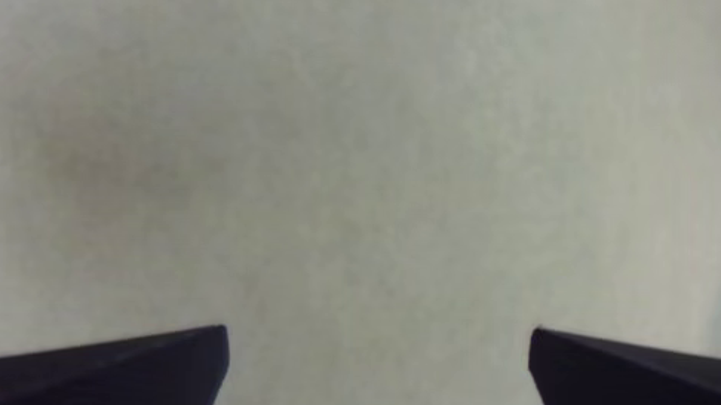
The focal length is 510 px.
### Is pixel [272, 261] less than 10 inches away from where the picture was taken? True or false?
True

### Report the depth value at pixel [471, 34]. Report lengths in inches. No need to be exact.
9 inches

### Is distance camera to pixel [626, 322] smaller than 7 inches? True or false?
False

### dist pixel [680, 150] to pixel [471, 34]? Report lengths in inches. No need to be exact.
9 inches

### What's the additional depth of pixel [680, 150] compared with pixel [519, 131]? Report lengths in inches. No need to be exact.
4 inches

